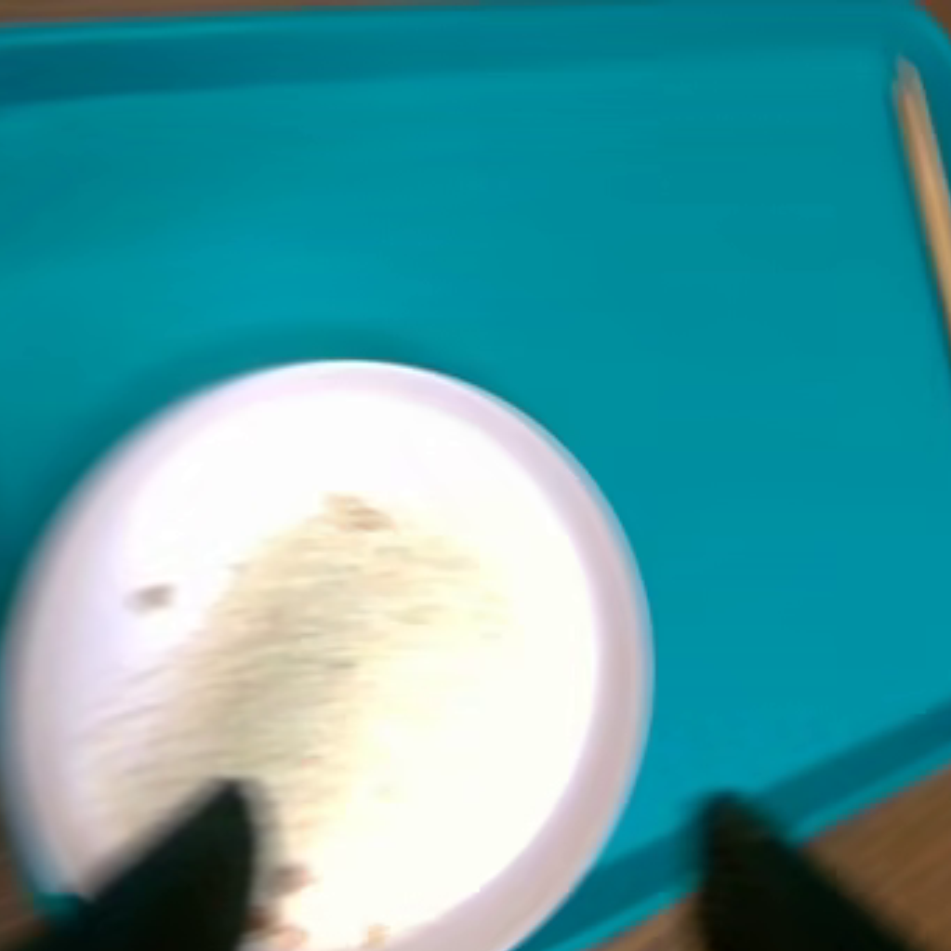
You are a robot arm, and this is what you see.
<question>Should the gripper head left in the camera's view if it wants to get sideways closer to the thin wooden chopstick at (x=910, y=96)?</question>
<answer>no</answer>
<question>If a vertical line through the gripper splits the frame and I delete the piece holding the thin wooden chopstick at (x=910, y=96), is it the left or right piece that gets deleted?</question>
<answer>right</answer>
